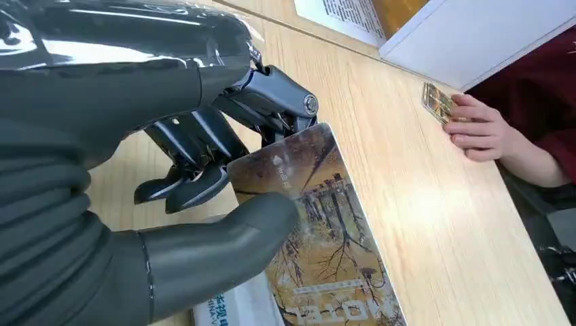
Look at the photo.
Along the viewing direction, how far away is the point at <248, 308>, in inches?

5.7 inches

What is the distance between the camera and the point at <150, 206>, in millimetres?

174 millimetres

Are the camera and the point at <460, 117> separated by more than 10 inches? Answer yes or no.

yes

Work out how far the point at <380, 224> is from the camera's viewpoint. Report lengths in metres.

0.259 metres

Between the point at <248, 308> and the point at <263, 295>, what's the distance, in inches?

0.4 inches

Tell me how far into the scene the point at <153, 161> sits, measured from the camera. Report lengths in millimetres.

186 millimetres

